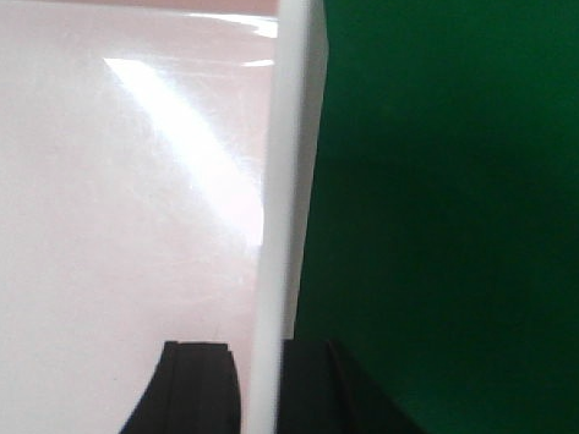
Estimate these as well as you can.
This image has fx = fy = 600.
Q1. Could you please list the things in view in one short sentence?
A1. A shiny pale pink surface with a whitish rim, a dark green surface, and black gripper fingers are in view.

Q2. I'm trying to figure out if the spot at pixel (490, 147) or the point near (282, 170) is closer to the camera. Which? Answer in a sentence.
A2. Measured from the camera, the closer of the spot at pixel (490, 147) and the point near (282, 170) is the point near (282, 170).

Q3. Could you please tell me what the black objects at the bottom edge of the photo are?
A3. The gripper's fingers

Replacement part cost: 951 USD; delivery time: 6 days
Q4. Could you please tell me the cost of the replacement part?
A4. The replacement part costs 951 USD.

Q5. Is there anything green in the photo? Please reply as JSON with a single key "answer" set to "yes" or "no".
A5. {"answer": "yes"}

